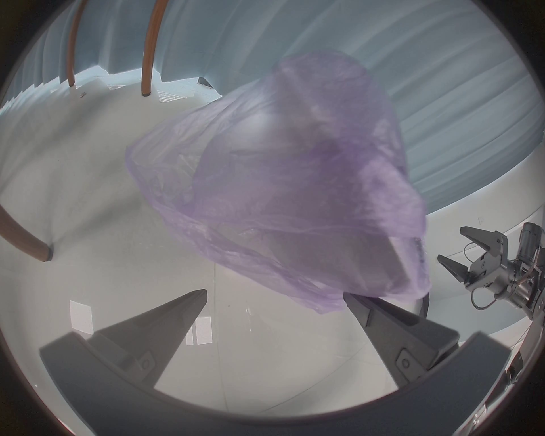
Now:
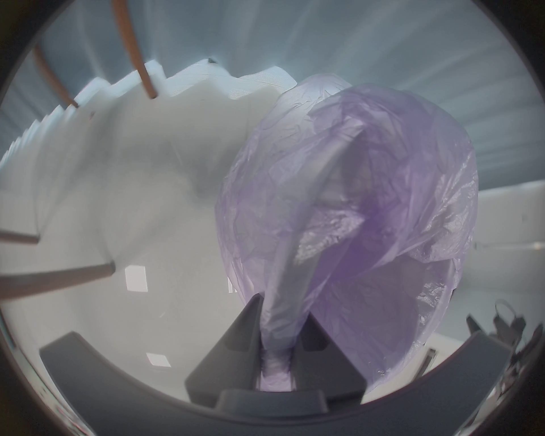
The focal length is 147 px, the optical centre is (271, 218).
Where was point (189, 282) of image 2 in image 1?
[144, 293]
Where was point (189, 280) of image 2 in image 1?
[145, 289]
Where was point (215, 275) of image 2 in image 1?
[179, 285]
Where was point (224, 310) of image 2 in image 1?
[190, 338]
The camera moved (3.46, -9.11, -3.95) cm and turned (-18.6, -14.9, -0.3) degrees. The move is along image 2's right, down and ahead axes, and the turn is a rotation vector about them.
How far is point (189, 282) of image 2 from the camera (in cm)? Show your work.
In image 1: (144, 293)
Lens distortion: too large to triangulate
Depth ≈ 28.1 cm
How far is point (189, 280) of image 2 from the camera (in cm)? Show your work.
In image 1: (145, 289)
Lens distortion: too large to triangulate
Depth ≈ 28.2 cm
